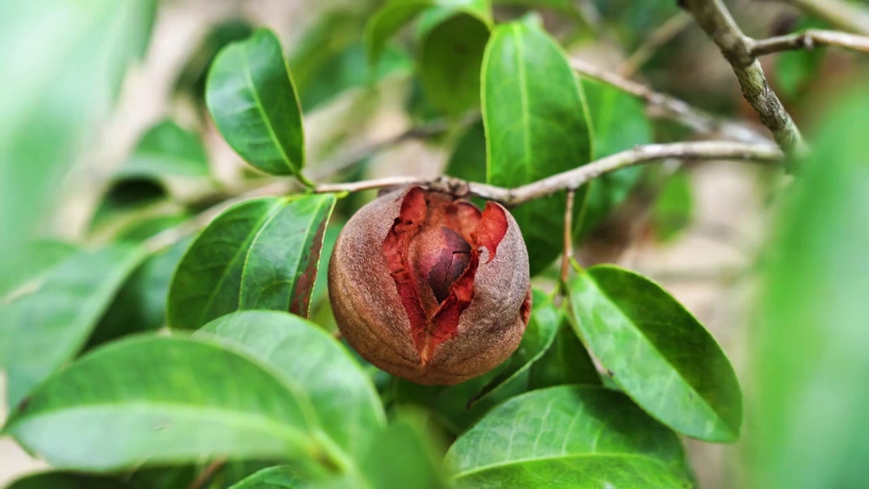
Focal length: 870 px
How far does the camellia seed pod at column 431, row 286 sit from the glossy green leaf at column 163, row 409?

approximately 5.9 cm

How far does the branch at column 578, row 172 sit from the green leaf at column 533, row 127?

approximately 1.9 cm

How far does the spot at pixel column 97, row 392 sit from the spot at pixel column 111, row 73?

approximately 5.1 cm

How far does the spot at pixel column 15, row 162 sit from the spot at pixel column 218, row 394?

approximately 4.6 cm

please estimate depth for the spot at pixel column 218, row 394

approximately 13.9 cm

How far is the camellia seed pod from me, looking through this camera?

approximately 17.5 cm

